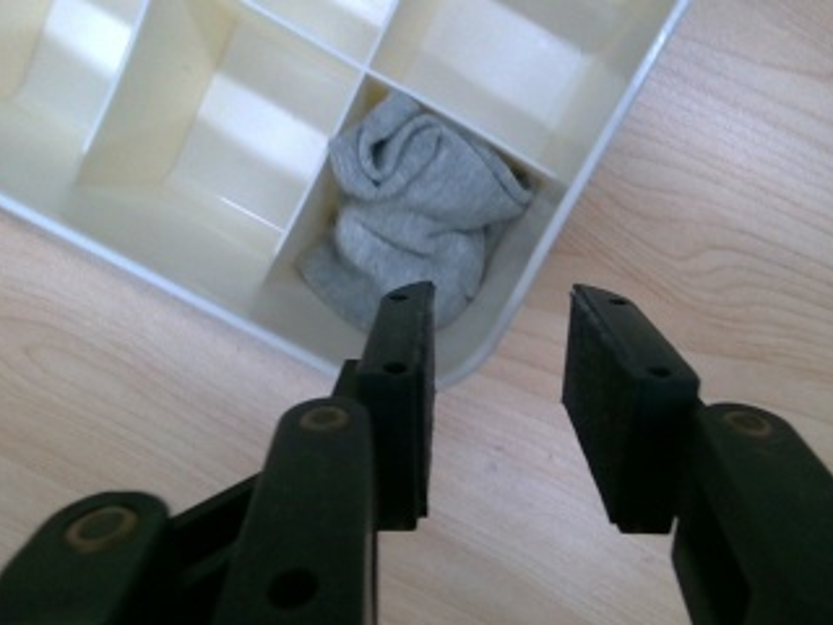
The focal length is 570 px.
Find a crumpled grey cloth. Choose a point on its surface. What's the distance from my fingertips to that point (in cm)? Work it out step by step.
Where the fingertips would meet: at (499, 345), depth ≈ 11.2 cm
Crumpled grey cloth: at (417, 222), depth ≈ 16.3 cm
Ahead = object depth - fingertip depth = 16.3 - 11.2 = 5.1 cm
Right of the fingertips ≈ -1.9 cm
Down from the fingertips ≈ -3.2 cm
Total distance = sqrt(ahead^2 + right^2 + down^2) = sqrt(5.1^2 + (-1.9)^2 + (-3.2)^2) = 6.3 cm
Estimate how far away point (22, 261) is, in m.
0.21
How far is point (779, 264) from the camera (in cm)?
20.2
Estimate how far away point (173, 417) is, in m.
0.22
